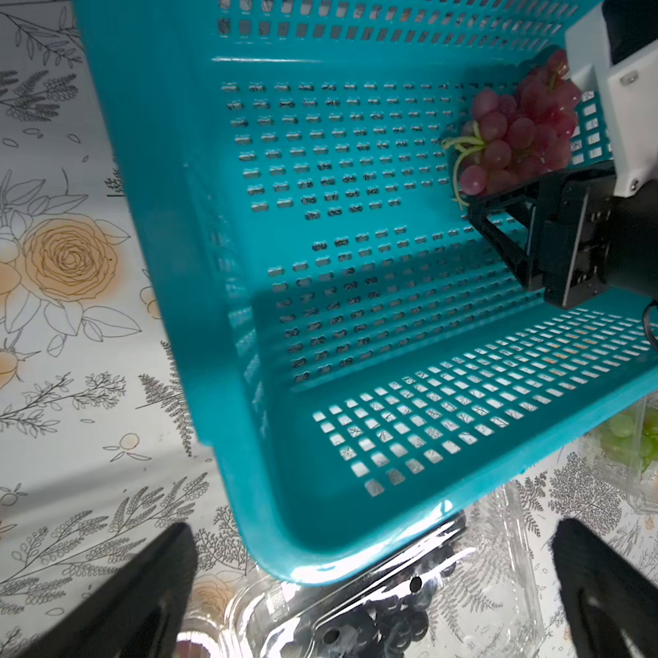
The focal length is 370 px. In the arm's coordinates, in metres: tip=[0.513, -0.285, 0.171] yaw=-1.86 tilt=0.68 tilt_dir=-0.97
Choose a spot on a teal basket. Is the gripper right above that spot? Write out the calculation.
Teal basket: pixel (384, 378)
Where the gripper would land: (262, 425)
Offset right in the picture ~ 0.070 m
Offset up in the picture ~ 0.026 m
Picture right, in the arm's axes = (cos(yaw), sin(yaw)) = (cos(-1.86), sin(-1.86)) = (-0.285, -0.958)
Picture up, in the arm's axes = (-sin(yaw), cos(yaw)) = (0.958, -0.285)
Move = offset right * picture right + offset up * picture up = 0.070 * (-0.285, -0.958) + 0.026 * (0.958, -0.285) = (0.005, -0.074) m
Goal = tip + move = (0.513, -0.285) + (0.005, -0.074) = (0.518, -0.359) m
Length of the move = sqrt(0.005**2 + (-0.074)**2) = 0.074 m
Lined up (within 0.02 m)? 0.074 >= 0.02, so no
